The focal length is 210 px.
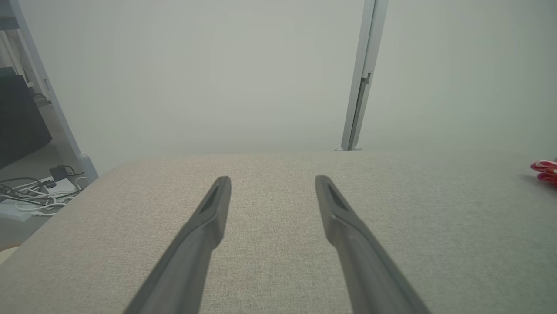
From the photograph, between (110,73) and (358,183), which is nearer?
(358,183)

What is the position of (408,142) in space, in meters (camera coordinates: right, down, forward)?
(0.510, -0.097, 0.823)

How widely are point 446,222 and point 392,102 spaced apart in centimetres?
57.5

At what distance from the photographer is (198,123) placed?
0.724m

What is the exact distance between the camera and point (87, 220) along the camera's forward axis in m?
0.303

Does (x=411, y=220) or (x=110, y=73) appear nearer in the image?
(x=411, y=220)

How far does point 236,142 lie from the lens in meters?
0.769

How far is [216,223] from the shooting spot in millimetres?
82

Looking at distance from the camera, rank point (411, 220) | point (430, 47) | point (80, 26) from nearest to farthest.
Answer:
1. point (411, 220)
2. point (80, 26)
3. point (430, 47)

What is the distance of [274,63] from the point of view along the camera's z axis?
0.654m

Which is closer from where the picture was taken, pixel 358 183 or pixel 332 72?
pixel 358 183

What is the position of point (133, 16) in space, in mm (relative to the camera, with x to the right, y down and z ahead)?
(-401, -416, 561)

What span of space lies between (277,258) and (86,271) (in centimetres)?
21.8

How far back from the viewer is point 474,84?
727mm

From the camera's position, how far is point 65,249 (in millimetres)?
258

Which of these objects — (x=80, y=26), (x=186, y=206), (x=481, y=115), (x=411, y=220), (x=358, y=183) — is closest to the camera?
(x=411, y=220)

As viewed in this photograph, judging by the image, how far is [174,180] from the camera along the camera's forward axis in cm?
38.9

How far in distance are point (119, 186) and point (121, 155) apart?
47.7 cm

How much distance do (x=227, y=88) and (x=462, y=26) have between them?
77.7 cm

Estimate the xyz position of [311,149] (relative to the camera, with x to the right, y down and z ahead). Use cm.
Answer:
(12.3, -6.6, 79.3)

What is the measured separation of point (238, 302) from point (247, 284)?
19mm

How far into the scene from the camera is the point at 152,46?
60.3 centimetres

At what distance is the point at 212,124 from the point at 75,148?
0.504 metres
